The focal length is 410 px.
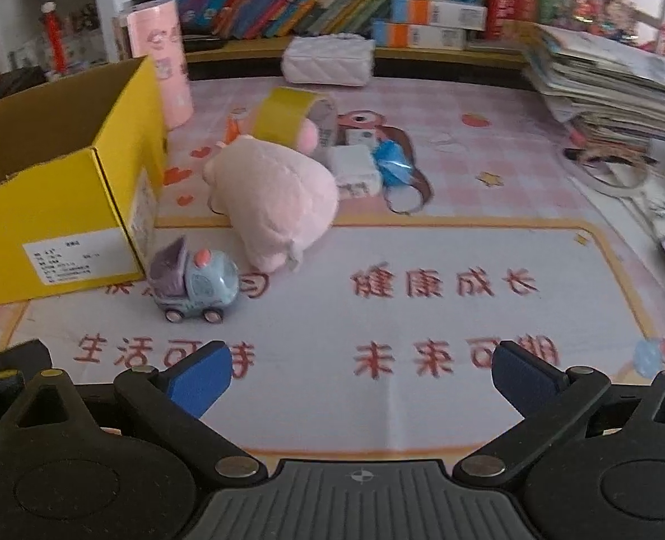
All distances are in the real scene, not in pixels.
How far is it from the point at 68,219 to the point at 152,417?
0.242m

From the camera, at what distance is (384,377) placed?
0.808ft

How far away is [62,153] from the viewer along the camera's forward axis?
1.347 ft

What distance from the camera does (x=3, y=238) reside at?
24.3 cm

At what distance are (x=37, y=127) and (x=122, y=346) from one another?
31.4 cm

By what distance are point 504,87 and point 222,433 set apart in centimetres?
61.4

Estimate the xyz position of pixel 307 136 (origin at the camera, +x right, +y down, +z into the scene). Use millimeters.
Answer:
(-24, -121, 370)

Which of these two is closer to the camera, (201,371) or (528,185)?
(201,371)

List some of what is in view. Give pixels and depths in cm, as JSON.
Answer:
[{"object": "small white box", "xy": [357, 167], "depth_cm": 36.2}, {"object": "crumpled blue wrapper", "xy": [393, 157], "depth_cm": 36.8}]

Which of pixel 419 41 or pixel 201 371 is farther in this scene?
pixel 419 41

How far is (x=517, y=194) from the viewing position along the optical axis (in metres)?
0.372

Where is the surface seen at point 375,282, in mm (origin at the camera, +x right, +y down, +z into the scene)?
(31, 9, 300)

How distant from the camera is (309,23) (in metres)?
0.628

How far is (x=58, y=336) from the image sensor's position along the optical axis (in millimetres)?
267

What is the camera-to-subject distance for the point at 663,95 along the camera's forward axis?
35.2 centimetres

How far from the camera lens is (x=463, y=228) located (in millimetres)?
338

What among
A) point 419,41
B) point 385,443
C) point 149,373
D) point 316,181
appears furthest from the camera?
point 419,41

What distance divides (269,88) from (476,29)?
35.1 cm
